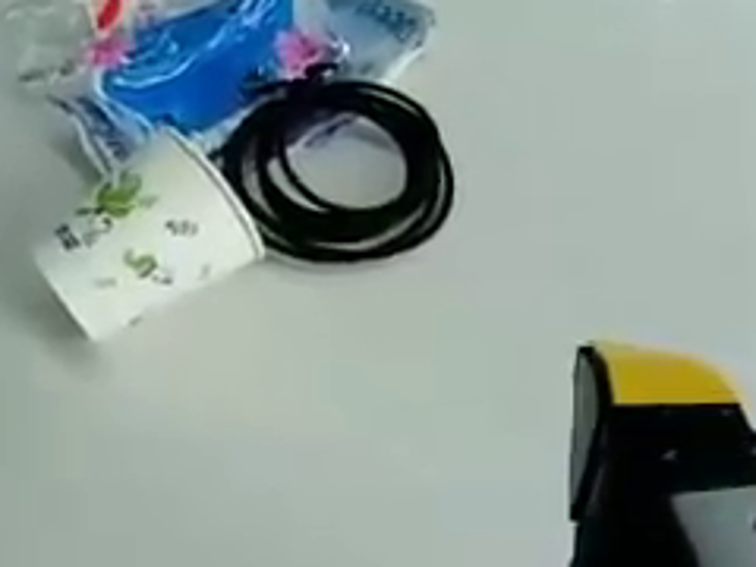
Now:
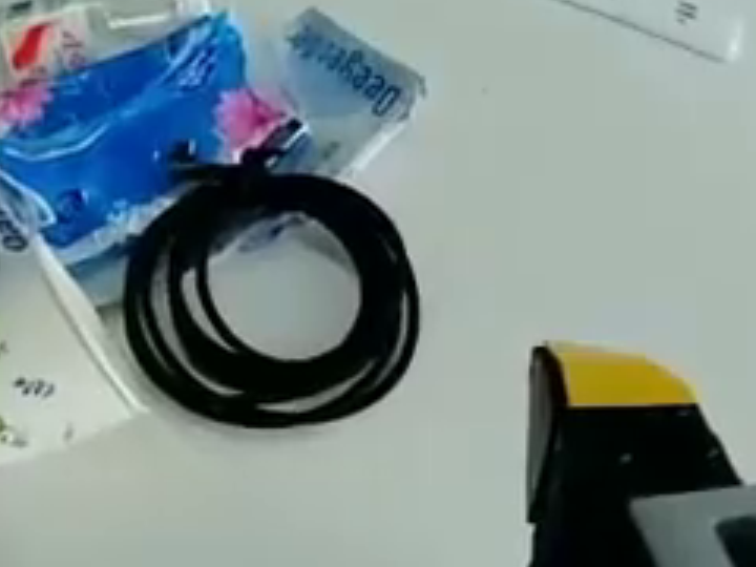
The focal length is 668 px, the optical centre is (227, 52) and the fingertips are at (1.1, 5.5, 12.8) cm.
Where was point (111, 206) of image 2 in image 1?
[197, 123]
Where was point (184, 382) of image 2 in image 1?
[279, 237]
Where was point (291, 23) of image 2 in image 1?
out of view
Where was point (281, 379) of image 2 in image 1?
[358, 224]
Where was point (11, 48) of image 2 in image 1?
[95, 12]
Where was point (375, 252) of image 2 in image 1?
[413, 131]
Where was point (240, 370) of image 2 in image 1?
[324, 222]
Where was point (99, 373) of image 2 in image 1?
[232, 211]
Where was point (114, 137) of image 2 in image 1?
[202, 64]
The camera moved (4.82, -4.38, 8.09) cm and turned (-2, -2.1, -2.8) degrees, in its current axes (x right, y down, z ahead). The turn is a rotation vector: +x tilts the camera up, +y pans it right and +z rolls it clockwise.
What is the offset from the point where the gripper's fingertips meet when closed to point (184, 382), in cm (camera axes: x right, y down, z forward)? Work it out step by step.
Same point in image 1: (279, 237)
Lens distortion: too large to triangulate
Depth by eye ≈ 22.1 cm
Right of the camera ≈ -1.6 cm
Down from the camera ≈ 12.0 cm
From the fingertips = (right, down, depth) - fingertips = (-1.6, 12.0, 22.1) - (1.1, 5.5, 12.8) = (-2.7, 6.5, 9.3) cm
Between the fingers? no
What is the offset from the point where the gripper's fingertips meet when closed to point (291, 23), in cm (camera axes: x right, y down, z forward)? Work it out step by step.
Same point in image 1: out of view, so can't triangulate
Depth by eye ≈ 37.7 cm
Right of the camera = (x - centre x) · depth / focal length = (291 - 227) · 37.7 / 668 = 3.6 cm
Down from the camera = (y - centre y) · depth / focal length = (23 - 52) · 37.7 / 668 = -1.6 cm
From the fingertips = (right, down, depth) - fingertips = (3.6, -1.6, 37.7) - (1.1, 5.5, 12.8) = (2.5, -7.1, 24.9) cm
Between the fingers? no
